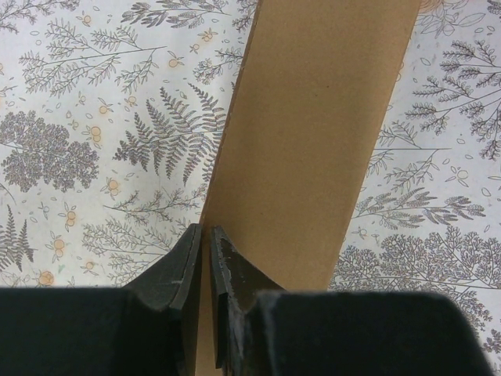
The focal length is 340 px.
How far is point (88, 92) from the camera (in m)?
0.359
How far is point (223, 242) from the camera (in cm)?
11.9
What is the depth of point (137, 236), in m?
0.358
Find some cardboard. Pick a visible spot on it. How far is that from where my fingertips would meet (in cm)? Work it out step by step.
Where the fingertips would meet: at (205, 233), depth ≈ 14.9 cm
Cardboard: at (327, 45), depth ≈ 14.1 cm
Ahead = object depth - fingertip depth = 14.1 - 14.9 = -0.8 cm
Right of the fingertips ≈ 5.1 cm
Down from the fingertips ≈ -8.0 cm
Distance = sqrt(ahead^2 + right^2 + down^2) = sqrt((-0.8)^2 + 5.1^2 + (-8.0)^2) = 9.5 cm
